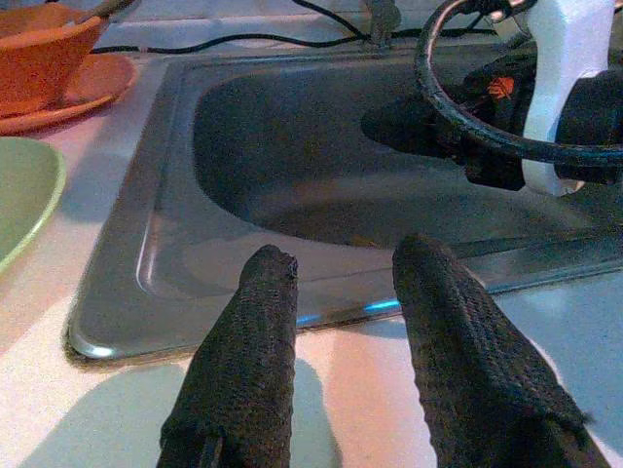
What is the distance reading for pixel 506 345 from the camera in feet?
0.20

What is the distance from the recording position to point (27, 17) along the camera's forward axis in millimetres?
340

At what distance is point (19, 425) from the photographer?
0.341 ft

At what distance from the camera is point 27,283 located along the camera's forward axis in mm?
147

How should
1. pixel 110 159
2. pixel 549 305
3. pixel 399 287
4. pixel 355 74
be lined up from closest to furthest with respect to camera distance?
pixel 399 287 < pixel 549 305 < pixel 110 159 < pixel 355 74

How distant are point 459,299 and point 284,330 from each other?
0.03 m

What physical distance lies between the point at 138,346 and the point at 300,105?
1.235ft

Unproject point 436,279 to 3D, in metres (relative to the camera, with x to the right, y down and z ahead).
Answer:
(0.024, 0.009, 0.078)

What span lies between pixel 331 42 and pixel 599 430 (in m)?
0.49

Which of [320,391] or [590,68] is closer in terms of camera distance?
[320,391]

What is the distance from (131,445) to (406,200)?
46.6 cm

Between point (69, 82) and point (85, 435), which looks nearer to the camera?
point (85, 435)

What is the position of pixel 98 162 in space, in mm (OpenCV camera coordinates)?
(-133, -45, 235)

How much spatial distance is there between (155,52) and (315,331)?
1.484 ft

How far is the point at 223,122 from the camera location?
37.7cm

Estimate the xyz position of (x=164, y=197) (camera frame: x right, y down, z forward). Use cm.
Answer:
(-7.8, -2.0, 19.8)

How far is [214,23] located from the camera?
46.4cm

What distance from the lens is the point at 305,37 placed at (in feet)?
1.59

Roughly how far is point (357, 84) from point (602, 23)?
32.6 cm

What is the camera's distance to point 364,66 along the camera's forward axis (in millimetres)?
450

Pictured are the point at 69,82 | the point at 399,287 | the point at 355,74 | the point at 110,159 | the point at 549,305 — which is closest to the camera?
the point at 399,287

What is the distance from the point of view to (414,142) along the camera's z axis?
0.20 m

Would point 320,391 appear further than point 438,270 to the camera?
Yes
